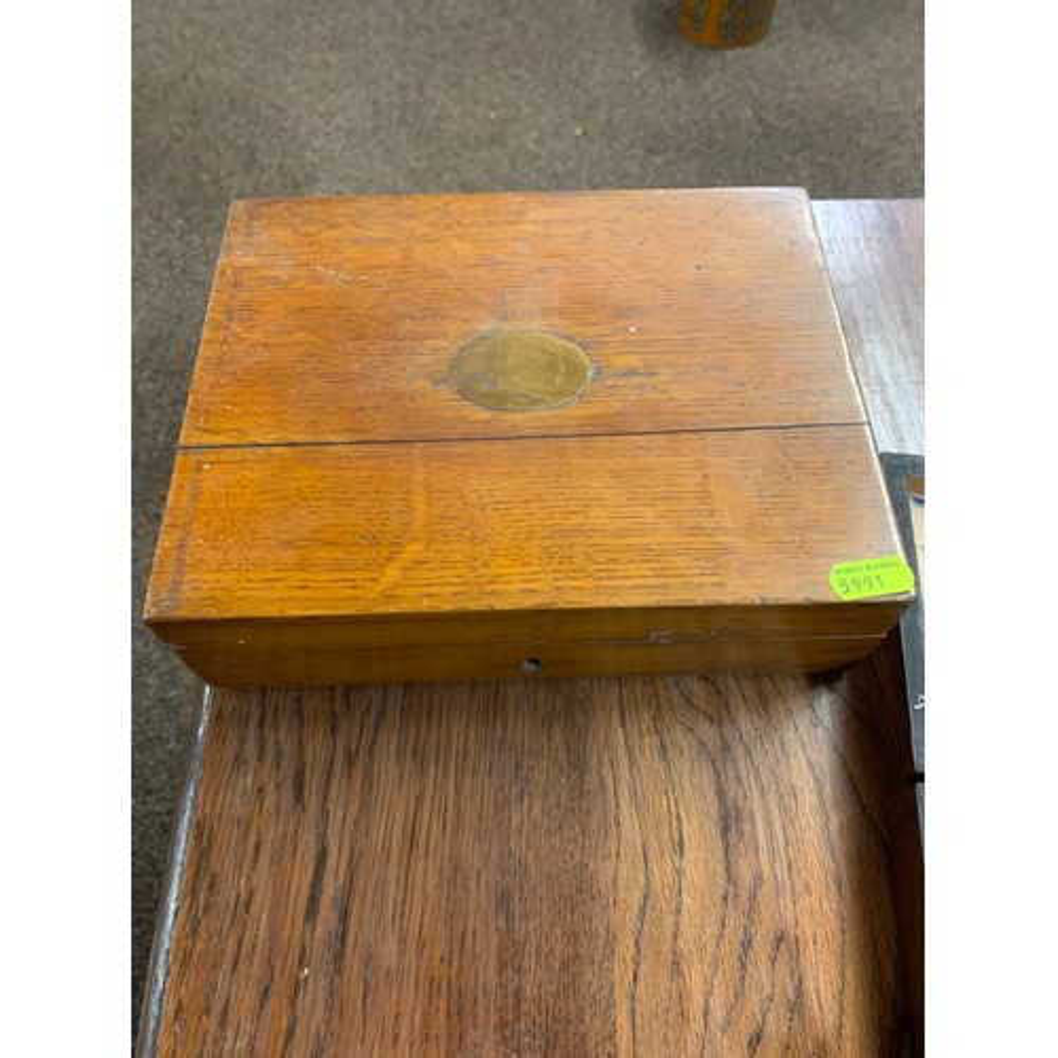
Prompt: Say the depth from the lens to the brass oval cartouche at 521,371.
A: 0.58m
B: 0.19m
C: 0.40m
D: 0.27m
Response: A

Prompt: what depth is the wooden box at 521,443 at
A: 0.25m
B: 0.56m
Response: B

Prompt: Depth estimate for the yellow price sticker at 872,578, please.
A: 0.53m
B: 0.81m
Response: A

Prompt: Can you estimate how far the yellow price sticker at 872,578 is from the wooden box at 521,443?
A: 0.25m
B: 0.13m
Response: B

